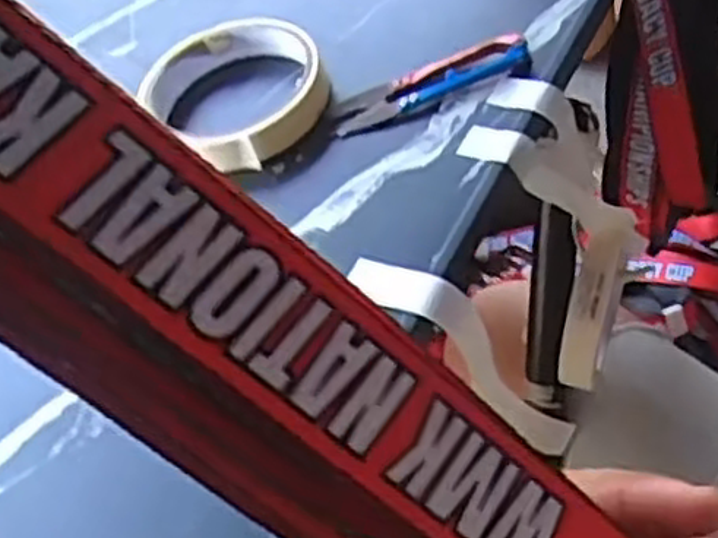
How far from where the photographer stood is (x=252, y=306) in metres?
0.171

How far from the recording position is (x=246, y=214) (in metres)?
0.171

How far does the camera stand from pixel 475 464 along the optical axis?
0.607ft

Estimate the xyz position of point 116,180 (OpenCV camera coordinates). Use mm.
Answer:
(-36, -14, 165)

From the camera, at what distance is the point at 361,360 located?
0.178 m

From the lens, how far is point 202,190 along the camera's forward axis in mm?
170

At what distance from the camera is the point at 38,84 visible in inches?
6.37

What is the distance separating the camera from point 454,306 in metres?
0.407

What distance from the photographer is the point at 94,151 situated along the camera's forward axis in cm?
16.4

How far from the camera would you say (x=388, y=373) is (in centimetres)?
18.0

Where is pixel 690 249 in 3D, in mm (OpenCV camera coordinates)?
(324, -19, 912)

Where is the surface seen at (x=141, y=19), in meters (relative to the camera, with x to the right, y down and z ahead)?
(-0.117, -0.143, 0.586)
